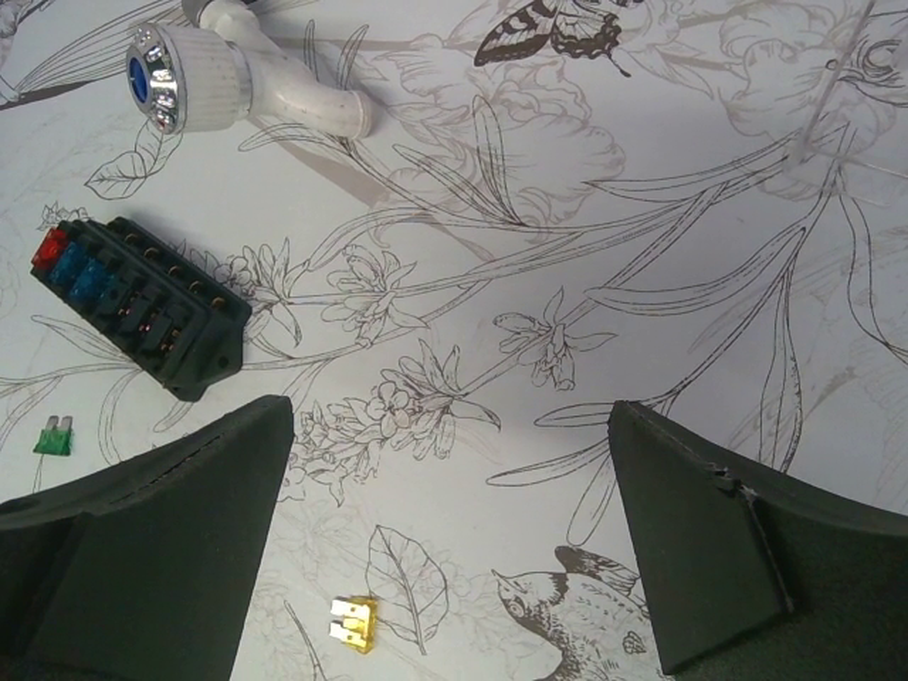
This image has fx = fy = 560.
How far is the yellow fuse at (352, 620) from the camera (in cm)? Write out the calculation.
Real size ≈ 1.9 cm
Edges: (351, 646), (355, 595)
Size in pixels = √((355 - 351)² + (646 - 595)²) = 51 px
Distance from the camera = focal length · real size / size in pixels = 560 · 1.9 / 51 = 20.9 cm
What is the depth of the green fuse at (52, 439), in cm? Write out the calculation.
Real size ≈ 2.0 cm
Edges: (52, 416), (52, 454)
Size in pixels = 454 - 416 = 38 px
Distance from the camera = focal length · real size / size in pixels = 560 · 2.0 / 38 = 29.5 cm
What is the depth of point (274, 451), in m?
0.135
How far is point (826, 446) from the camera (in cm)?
18.5
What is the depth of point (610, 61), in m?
0.225
